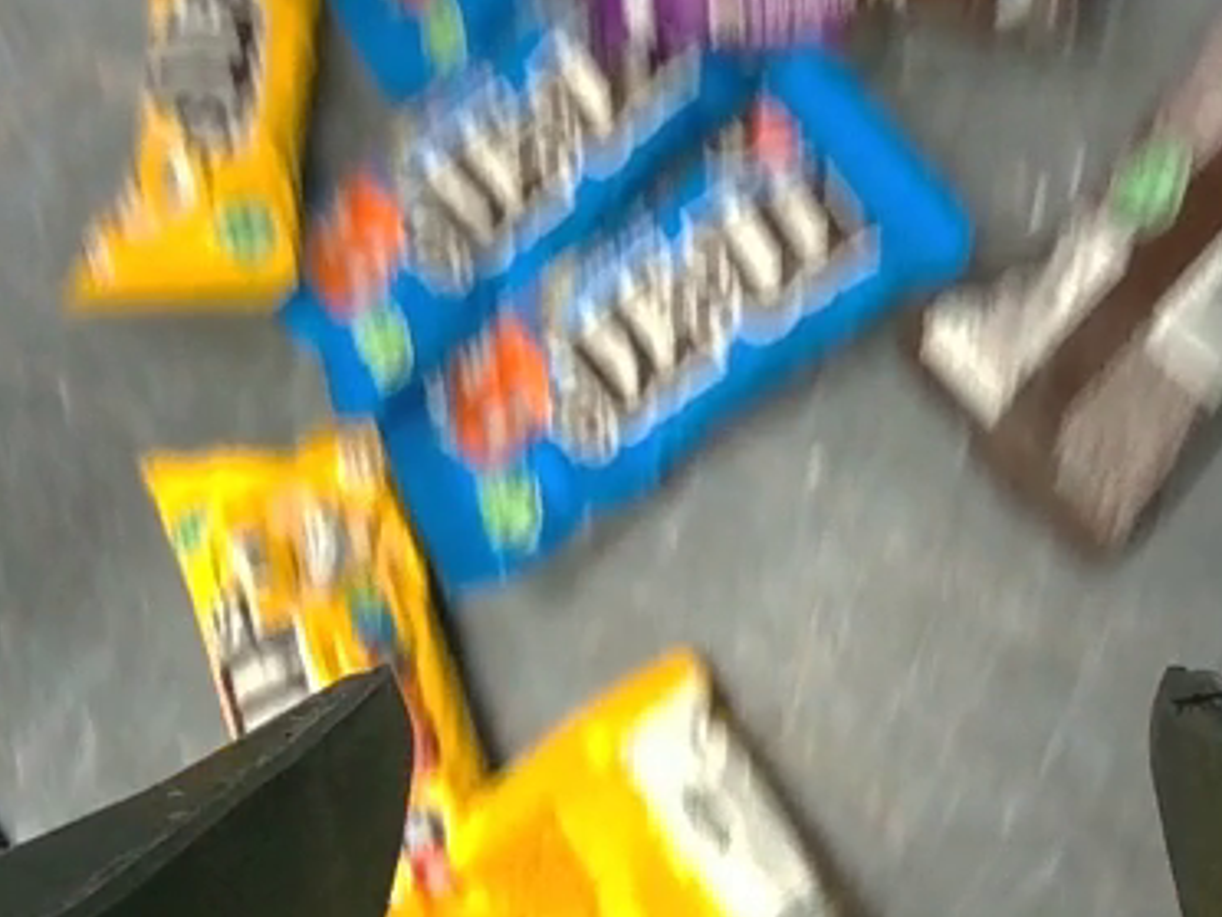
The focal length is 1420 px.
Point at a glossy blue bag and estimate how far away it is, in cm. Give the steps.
Position in the image: (638, 340)
Edge pixels: (403, 494), (904, 139)
Span in the image = √((904 − 403)² + (494 − 139)²) = 614 px
True span ≈ 13.5 cm
Distance = focal length × true span ÷ span in the image = 1420 × 13.5 ÷ 614 = 31.2 cm
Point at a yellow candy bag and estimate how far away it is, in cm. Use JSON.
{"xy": [192, 238], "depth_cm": 34.5}
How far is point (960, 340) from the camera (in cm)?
29.5
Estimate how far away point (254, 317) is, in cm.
36.6
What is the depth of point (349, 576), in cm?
32.4
